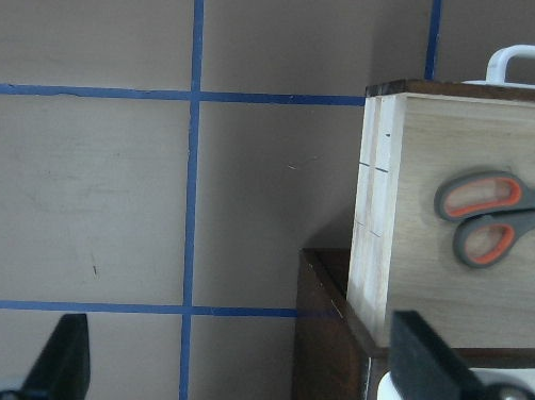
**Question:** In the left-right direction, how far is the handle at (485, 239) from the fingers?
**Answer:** For the handle at (485, 239): 22.7 cm to the right.

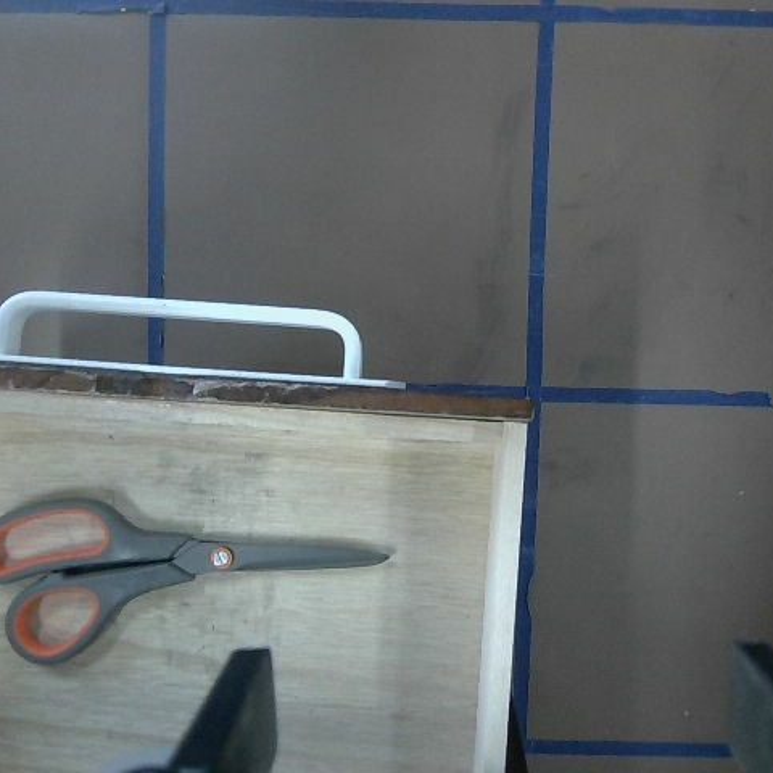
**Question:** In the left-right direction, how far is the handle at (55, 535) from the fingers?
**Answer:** For the handle at (55, 535): 20.1 cm to the left.

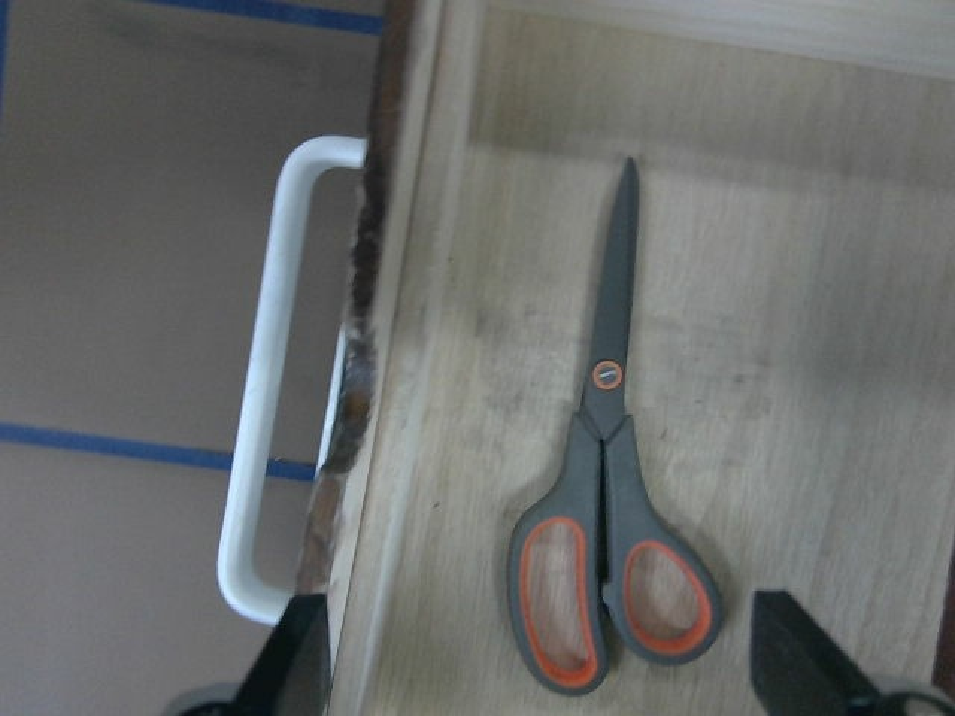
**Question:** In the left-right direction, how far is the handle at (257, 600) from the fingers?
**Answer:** For the handle at (257, 600): 8.9 cm to the left.

